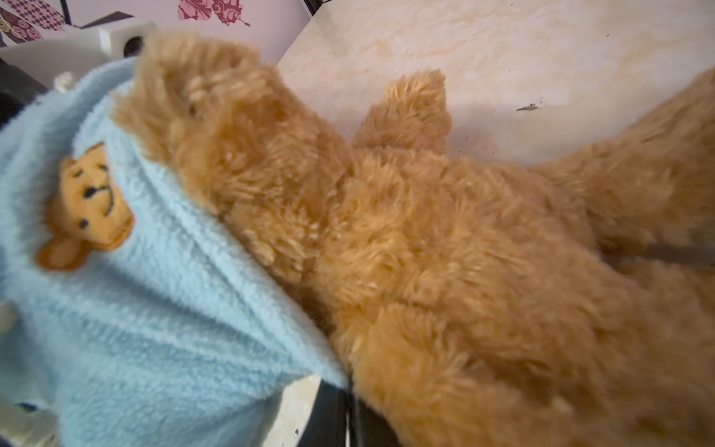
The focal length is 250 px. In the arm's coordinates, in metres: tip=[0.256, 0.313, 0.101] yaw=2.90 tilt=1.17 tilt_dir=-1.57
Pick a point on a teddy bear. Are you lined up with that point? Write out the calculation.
Teddy bear: pixel (477, 244)
Where the gripper would land if it went straight down: (344, 354)
Gap right in the image: about 0.055 m
Gap up in the image: about 0.018 m
Image right, in the arm's axes = (cos(yaw), sin(yaw)) = (cos(2.90), sin(2.90)) = (-0.971, 0.239)
Image up, in the arm's axes = (-sin(yaw), cos(yaw)) = (-0.239, -0.971)
Move = gap right * image right + gap up * image up = 0.055 * (-0.971, 0.239) + 0.018 * (-0.239, -0.971) = (-0.058, -0.004) m
New position = tip + move = (0.256, 0.313) + (-0.058, -0.004) = (0.198, 0.309) m
Distance to move = sqrt((-0.058)^2 + (-0.004)^2) = 0.058 m
Lined up (within 0.02 m)? 0.058 >= 0.02, so no
